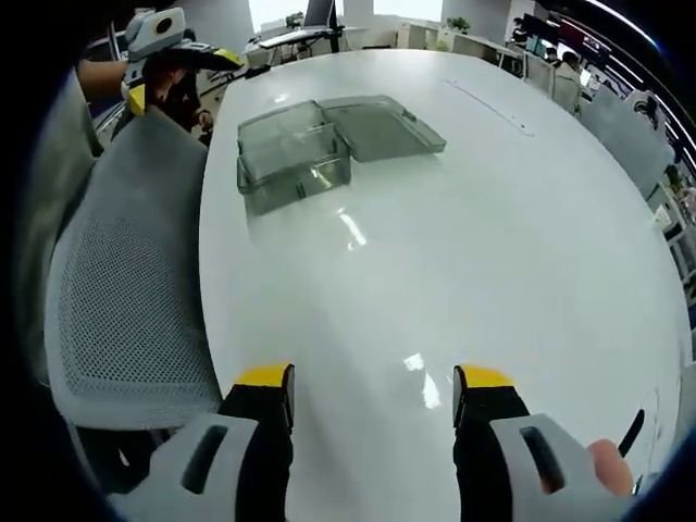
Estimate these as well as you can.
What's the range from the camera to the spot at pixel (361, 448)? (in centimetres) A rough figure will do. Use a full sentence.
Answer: The spot at pixel (361, 448) lies at roughly 13 cm from the camera.
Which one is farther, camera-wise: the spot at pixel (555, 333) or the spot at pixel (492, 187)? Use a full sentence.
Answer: From the camera's viewpoint, the farther of the spot at pixel (555, 333) and the spot at pixel (492, 187) is the spot at pixel (492, 187).
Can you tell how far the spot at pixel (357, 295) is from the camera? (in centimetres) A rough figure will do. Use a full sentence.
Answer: The estimated depth of the spot at pixel (357, 295) from the camera is 19 cm.
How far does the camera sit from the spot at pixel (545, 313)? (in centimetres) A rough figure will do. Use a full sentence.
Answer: The z-distance from the camera to the spot at pixel (545, 313) is 17 cm.
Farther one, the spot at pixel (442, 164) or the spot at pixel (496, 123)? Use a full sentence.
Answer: Depth comparison of the spot at pixel (442, 164) and the spot at pixel (496, 123): the farther is the spot at pixel (496, 123).
